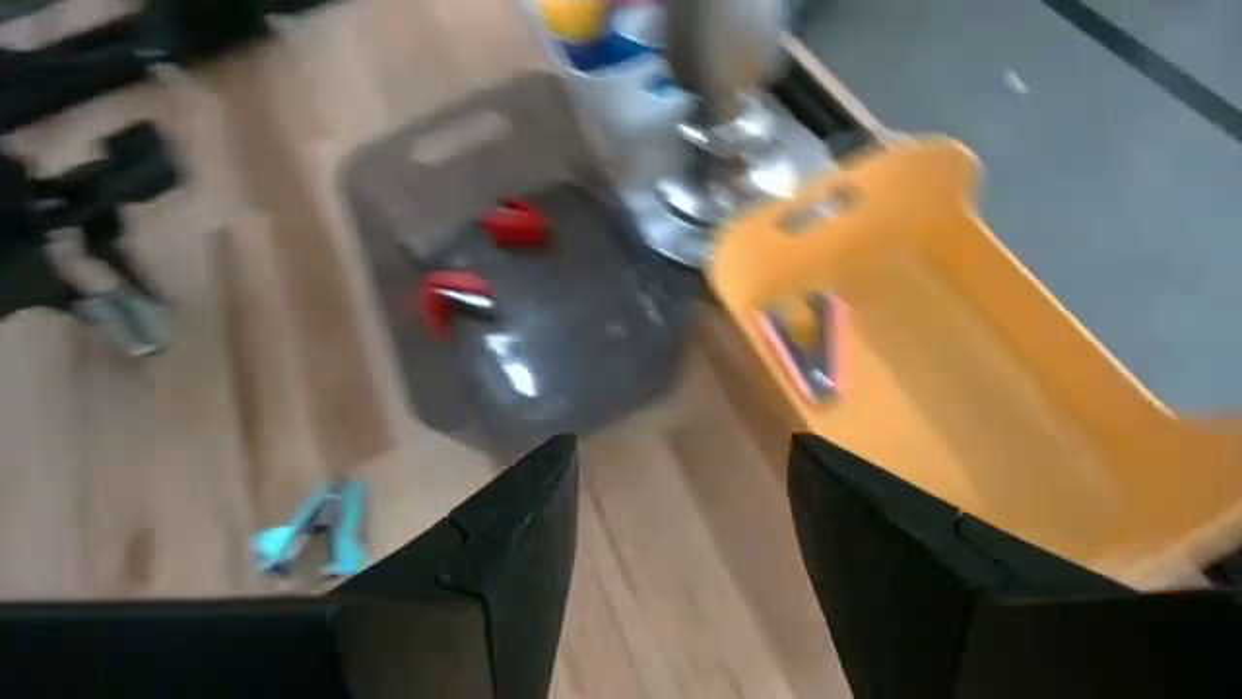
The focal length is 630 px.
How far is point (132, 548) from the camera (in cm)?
34.9
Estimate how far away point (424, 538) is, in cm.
6.9
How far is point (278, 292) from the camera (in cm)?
42.0
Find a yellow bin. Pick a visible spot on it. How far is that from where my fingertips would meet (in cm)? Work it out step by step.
Where the fingertips would meet: at (694, 458), depth ≈ 10.9 cm
Yellow bin: at (990, 404), depth ≈ 31.5 cm
Ahead = object depth - fingertip depth = 31.5 - 10.9 = 20.6 cm
Right of the fingertips ≈ 17.0 cm
Down from the fingertips ≈ 0.9 cm
Straight-line distance = √(ahead² + right² + down²) = √(20.6² + 17.0² + 0.9²) = 26.7 cm
